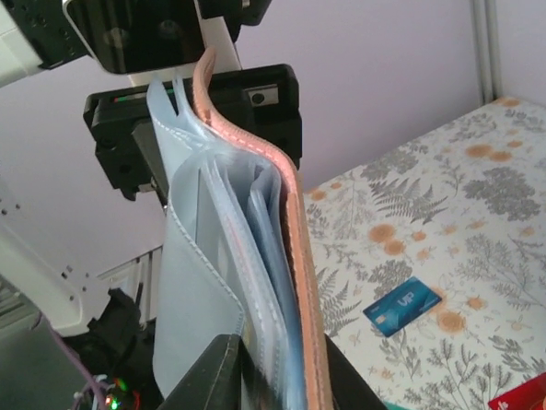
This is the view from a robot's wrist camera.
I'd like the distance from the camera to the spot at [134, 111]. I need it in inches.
6.6in

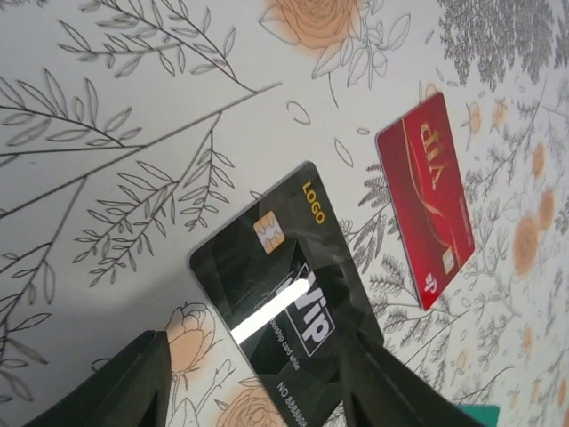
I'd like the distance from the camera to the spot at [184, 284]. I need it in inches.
4.0in

